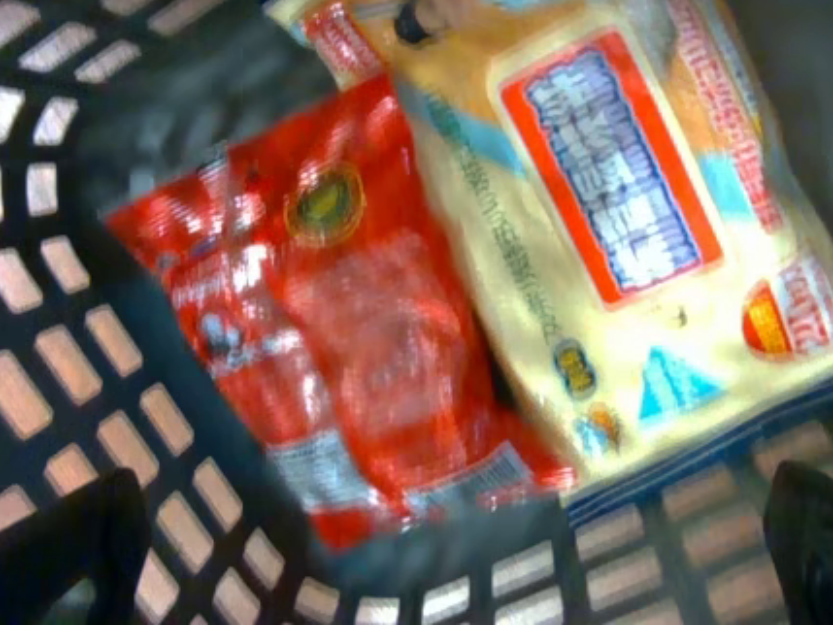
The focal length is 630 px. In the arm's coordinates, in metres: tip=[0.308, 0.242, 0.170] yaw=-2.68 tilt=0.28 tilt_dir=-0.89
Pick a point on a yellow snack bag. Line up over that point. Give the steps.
Yellow snack bag: pixel (665, 292)
Spot straight below the gripper: (481, 306)
Error right in the image ≈ 0.061 m
Error up in the image ≈ 0.006 m
Image right, in the arm's axes = (cos(yaw), sin(yaw)) = (cos(-2.68), sin(-2.68)) = (-0.895, -0.445)
Image up, in the arm's axes = (-sin(yaw), cos(yaw)) = (0.445, -0.895)
Move = error right × image right + error up × image up = 0.061 × (-0.895, -0.445) + 0.006 × (0.445, -0.895) = (-0.052, -0.033) m
New position = tip + move = (0.308, 0.242) + (-0.052, -0.033) = (0.256, 0.209) m
Distance to move = √((-0.052)² + (-0.033)²) = 0.062 m
Lined up before moving (within 0.02 m)? 0.062 ≥ 0.02, so no
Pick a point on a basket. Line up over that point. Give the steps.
Basket: pixel (26, 383)
Spot straight below the gripper: (481, 306)
Error right in the image ≈ -0.140 m
Error up in the image ≈ -0.019 m
Image right, in the arm's axes = (cos(yaw), sin(yaw)) = (cos(-2.68), sin(-2.68)) = (-0.895, -0.445)
Image up, in the arm's axes = (-sin(yaw), cos(yaw)) = (0.445, -0.895)
Move = error right × image right + error up × image up = -0.140 × (-0.895, -0.445) + (-0.019) × (0.445, -0.895) = (0.117, 0.079) m
New position = tip + move = (0.308, 0.242) + (0.117, 0.079) = (0.425, 0.321) m
Distance to move = √(0.117² + 0.079²) = 0.141 m
Lined up before moving (within 0.02 m)? 0.141 ≥ 0.02, so no
